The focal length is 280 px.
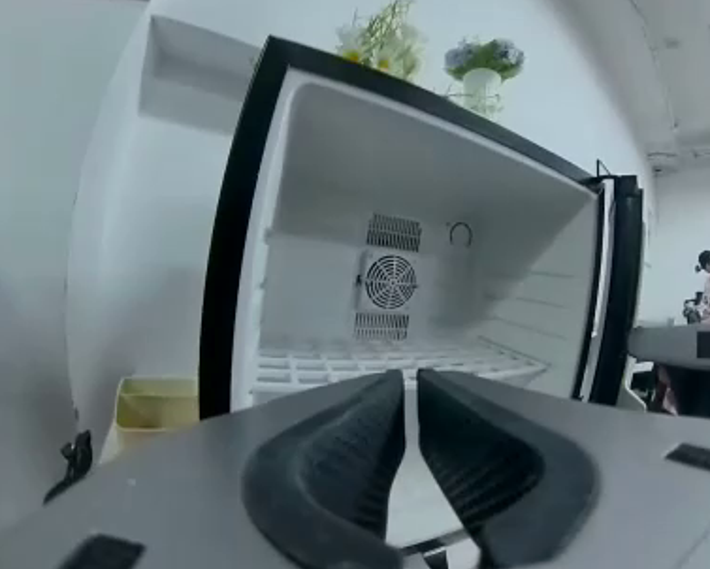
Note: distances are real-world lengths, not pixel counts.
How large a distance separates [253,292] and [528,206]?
13.79 inches

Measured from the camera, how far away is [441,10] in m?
0.586

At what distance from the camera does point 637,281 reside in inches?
9.20

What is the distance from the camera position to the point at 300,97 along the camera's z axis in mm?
174

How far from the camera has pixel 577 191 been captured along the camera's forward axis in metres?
0.255

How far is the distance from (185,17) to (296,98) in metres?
0.492

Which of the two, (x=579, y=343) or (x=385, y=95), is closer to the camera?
(x=385, y=95)

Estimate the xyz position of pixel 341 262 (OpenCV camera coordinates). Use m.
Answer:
(-0.019, -0.030, 0.395)

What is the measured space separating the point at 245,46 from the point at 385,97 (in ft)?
1.564

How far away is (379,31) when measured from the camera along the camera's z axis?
186 mm

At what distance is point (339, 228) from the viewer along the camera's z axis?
1.268ft

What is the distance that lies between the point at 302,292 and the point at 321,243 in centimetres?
7.0

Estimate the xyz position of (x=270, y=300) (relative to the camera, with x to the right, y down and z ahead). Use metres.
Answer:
(-0.111, 0.022, 0.376)

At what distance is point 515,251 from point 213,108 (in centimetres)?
67.1

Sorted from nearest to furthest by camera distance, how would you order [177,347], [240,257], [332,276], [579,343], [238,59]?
1. [240,257]
2. [579,343]
3. [332,276]
4. [238,59]
5. [177,347]

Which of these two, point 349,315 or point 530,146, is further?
point 349,315

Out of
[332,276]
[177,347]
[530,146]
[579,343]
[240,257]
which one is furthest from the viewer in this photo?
[177,347]

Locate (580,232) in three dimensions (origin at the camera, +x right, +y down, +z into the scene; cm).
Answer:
(27.7, -5.5, 27.9)

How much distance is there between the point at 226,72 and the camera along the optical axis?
51.7cm

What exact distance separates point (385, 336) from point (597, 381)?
294 mm

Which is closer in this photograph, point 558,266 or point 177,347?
point 558,266

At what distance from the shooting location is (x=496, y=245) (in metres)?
0.418

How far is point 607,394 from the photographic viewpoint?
0.836 ft
